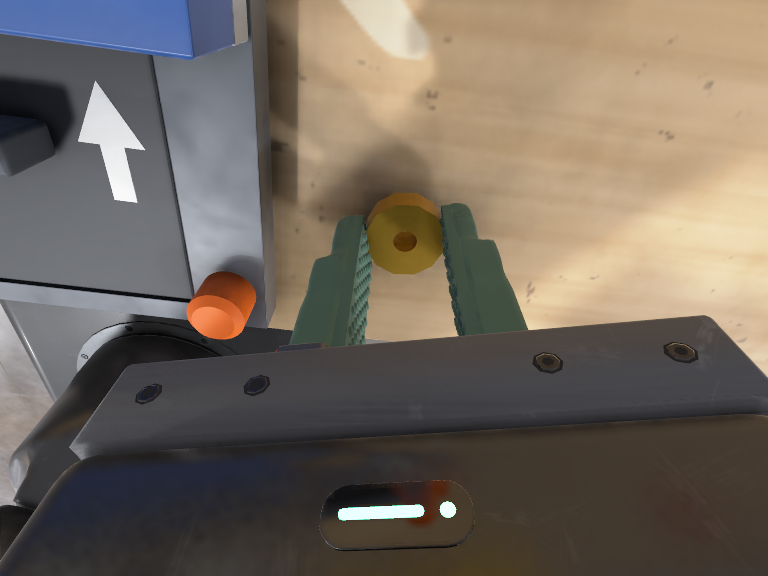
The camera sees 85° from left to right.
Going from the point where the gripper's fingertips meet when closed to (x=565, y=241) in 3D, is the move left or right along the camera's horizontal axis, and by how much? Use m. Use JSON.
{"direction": "right", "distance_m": 0.069}

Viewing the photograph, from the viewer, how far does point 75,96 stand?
132 mm

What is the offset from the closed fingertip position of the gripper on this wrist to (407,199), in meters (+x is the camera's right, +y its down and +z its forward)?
(0.000, -0.010, -0.011)

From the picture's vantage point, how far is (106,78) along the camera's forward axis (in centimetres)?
12.8

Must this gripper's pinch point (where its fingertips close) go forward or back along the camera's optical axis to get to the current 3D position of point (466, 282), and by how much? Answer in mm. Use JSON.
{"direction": "back", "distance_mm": 49}

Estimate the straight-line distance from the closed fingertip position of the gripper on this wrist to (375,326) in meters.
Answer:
0.063

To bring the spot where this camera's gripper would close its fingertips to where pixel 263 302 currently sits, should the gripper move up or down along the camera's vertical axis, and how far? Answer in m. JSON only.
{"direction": "down", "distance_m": 0.027}

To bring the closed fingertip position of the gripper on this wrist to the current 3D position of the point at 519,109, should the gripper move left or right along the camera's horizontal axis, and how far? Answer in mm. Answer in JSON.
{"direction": "right", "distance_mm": 40}

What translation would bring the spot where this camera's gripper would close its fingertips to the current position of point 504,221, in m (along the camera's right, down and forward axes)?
(0.042, -0.006, 0.011)

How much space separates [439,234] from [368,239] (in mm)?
26

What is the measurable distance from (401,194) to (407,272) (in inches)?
1.18

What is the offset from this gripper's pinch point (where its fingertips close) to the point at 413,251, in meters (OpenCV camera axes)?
(0.003, 0.008, -0.005)

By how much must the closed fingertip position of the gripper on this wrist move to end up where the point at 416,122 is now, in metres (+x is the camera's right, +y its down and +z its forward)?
(0.004, -0.038, -0.011)

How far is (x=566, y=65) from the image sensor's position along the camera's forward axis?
14.0cm

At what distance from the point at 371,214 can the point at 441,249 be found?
0.029 meters

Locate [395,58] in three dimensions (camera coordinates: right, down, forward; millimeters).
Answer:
(4, -77, 140)

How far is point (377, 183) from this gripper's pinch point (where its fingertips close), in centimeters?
2.3

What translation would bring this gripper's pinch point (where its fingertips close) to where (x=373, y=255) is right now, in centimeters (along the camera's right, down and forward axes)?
(-1.2, 0.9, -0.3)

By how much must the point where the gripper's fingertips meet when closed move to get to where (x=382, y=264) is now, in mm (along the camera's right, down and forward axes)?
(-9, 12, -1)

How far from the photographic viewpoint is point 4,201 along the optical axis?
15.3 cm
